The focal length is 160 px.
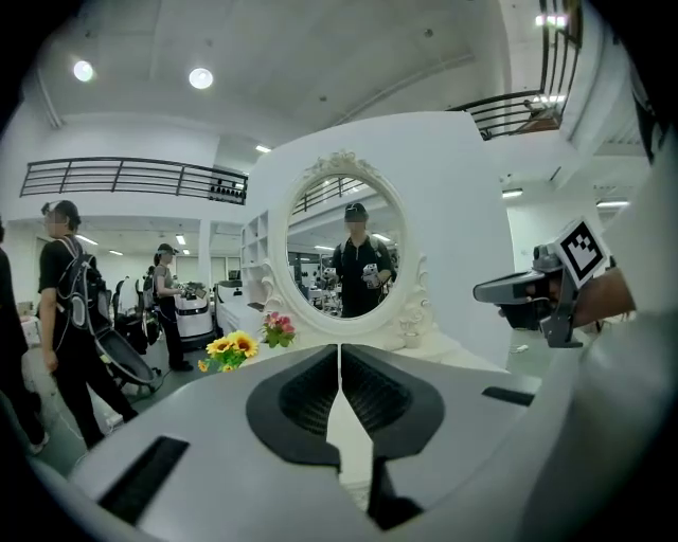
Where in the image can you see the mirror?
[344, 255]

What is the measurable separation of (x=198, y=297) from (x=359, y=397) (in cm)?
293.9

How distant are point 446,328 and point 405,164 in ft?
3.236

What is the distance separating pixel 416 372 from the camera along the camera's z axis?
0.067 metres

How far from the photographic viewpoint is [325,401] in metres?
0.085

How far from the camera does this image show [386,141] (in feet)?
3.101

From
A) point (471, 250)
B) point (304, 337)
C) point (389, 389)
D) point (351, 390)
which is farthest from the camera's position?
point (471, 250)

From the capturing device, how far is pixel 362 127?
3.582 ft

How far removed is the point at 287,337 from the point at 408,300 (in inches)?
17.36

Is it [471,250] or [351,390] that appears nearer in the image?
[351,390]

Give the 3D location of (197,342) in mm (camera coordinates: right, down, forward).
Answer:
(-2210, 1147, 1884)

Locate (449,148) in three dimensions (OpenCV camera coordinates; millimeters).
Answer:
(643, -704, 687)

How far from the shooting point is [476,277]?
63.6cm

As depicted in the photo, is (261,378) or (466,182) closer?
(261,378)

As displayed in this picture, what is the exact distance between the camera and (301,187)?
1.806 ft

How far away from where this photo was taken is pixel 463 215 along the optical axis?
2.197 ft

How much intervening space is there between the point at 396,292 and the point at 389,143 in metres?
1.050

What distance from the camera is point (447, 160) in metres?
0.701
